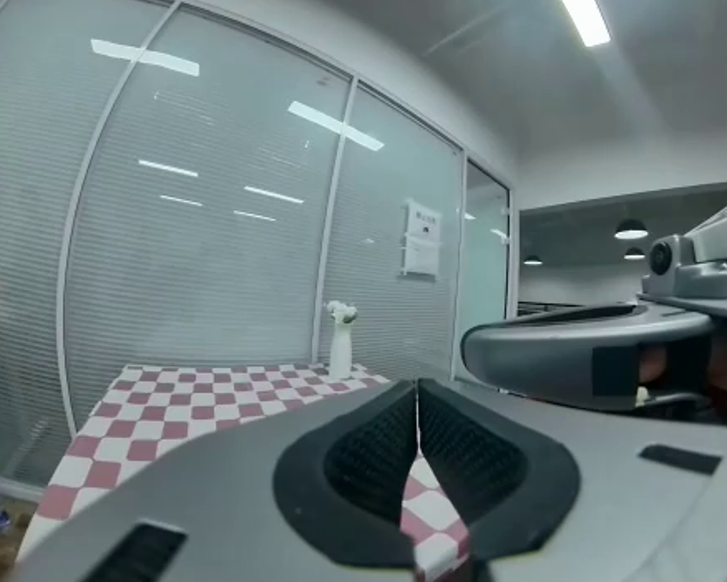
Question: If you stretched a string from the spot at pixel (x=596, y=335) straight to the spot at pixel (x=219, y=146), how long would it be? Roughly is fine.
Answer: 129 centimetres.

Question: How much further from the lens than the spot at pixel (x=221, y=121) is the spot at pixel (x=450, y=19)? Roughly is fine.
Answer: 25 centimetres.

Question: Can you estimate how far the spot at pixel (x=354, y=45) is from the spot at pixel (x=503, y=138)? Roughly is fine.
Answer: 188 centimetres.

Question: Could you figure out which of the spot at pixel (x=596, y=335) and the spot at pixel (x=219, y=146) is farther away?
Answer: The spot at pixel (x=219, y=146).

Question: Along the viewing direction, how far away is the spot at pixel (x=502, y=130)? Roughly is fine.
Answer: 209 centimetres.

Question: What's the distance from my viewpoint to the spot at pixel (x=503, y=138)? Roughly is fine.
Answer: 211 centimetres.

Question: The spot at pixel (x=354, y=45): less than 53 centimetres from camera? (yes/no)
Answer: No.

